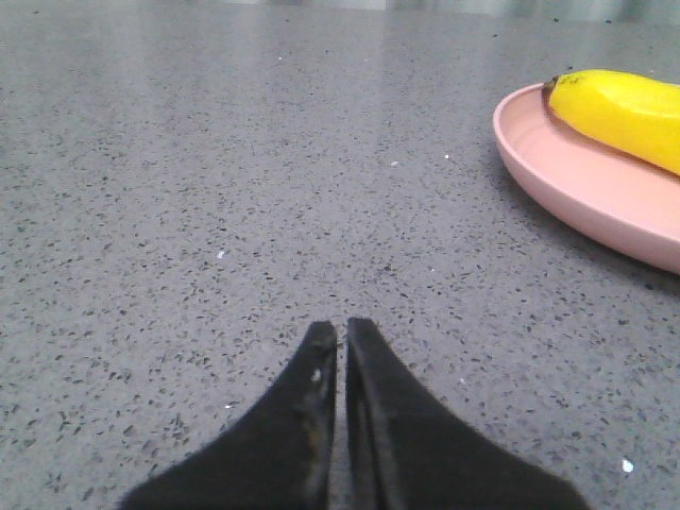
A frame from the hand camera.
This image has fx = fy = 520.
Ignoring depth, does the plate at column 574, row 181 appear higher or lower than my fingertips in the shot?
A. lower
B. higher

B

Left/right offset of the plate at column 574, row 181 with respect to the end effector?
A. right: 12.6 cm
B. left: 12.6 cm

A

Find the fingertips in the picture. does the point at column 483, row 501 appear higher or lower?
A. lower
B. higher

A

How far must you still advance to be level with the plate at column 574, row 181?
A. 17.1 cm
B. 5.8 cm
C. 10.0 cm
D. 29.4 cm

A

